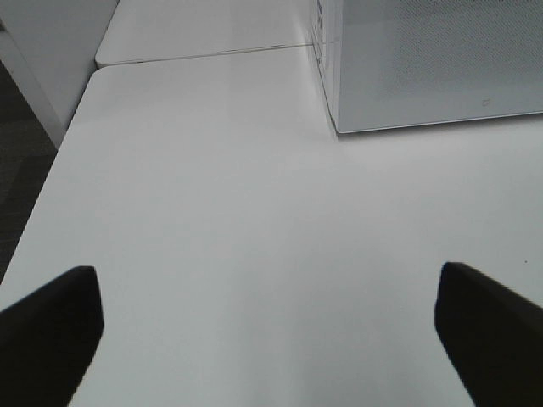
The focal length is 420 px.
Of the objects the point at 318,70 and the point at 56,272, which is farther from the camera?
the point at 318,70

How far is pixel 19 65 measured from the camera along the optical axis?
1.722 feet

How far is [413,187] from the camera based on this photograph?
474 mm

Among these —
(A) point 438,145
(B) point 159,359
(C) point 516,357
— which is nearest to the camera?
(C) point 516,357

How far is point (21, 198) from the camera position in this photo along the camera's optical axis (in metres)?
1.45

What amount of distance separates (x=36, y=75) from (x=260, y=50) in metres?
0.34

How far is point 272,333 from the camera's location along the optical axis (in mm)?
372

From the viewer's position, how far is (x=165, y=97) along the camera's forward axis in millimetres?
633

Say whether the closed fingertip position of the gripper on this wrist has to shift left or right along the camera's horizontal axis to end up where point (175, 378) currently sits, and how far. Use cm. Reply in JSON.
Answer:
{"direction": "left", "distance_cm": 7.9}

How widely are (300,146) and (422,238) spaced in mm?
189

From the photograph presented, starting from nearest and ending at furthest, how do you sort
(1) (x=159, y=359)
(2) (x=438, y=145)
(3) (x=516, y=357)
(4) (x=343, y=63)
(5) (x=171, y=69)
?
(3) (x=516, y=357)
(1) (x=159, y=359)
(4) (x=343, y=63)
(2) (x=438, y=145)
(5) (x=171, y=69)

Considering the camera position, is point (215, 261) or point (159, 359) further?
point (215, 261)

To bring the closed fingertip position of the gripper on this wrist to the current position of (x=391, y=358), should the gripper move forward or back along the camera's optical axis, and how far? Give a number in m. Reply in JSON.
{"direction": "forward", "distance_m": 0.229}

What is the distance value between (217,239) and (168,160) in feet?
0.48

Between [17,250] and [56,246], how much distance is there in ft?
0.14

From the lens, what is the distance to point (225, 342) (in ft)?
1.21

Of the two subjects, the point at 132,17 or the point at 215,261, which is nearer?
the point at 215,261

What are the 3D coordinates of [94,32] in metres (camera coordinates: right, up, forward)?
(-0.302, 0.264, 0.729)

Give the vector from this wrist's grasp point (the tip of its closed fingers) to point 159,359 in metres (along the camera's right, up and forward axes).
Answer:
(-0.095, -0.119, 0.244)

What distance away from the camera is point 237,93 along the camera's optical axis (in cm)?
62.4

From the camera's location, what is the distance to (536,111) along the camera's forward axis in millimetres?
519

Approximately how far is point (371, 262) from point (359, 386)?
117mm

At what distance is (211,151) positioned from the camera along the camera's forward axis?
0.54 meters

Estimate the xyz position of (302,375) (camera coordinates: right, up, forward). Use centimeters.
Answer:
(2.7, -15.6, 34.7)

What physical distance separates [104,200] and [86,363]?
16.29 inches

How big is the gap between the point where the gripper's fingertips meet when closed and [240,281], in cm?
29.7

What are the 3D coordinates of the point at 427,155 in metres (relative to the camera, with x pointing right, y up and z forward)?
(0.189, 0.036, 0.505)
